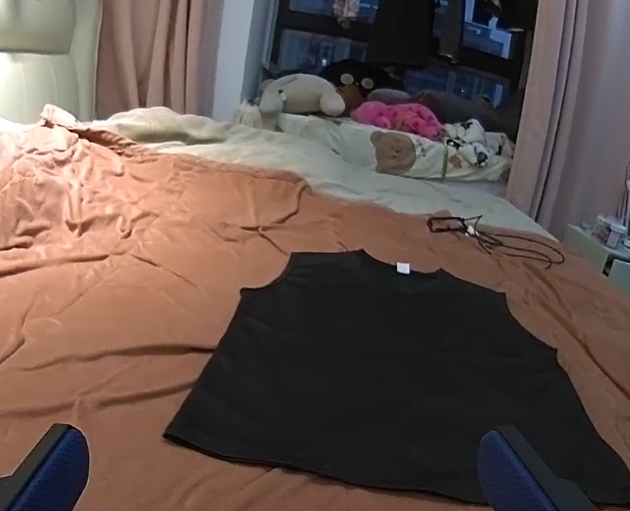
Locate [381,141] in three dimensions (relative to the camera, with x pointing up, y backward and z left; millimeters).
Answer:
(493, -1979, -289)

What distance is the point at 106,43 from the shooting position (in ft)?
5.813

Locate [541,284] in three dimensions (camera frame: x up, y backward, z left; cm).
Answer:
(-5.5, -92.4, -48.5)

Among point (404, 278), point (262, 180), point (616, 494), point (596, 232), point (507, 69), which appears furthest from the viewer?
point (507, 69)

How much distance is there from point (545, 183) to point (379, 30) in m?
1.105

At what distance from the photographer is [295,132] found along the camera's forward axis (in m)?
1.944

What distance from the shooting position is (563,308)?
2.790 ft

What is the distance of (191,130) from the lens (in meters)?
1.430

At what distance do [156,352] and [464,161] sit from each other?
178.3cm

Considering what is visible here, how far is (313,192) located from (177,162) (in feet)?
1.248

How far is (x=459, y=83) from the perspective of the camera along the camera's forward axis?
2682 millimetres

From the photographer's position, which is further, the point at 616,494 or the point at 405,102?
the point at 405,102

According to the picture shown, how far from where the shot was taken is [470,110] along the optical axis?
83.22 inches

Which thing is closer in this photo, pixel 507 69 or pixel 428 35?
pixel 428 35

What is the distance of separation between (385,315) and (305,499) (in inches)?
15.34

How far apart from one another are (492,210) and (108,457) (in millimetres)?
1540

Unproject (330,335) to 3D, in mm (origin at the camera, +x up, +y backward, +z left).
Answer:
(-104, -611, -21)

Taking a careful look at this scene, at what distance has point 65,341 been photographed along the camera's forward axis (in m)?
0.489

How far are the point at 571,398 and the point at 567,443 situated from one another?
105mm

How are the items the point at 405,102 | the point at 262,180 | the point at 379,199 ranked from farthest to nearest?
the point at 405,102
the point at 379,199
the point at 262,180

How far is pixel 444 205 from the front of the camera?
59.89 inches

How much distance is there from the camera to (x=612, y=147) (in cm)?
183.1

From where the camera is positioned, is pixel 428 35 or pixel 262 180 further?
pixel 428 35
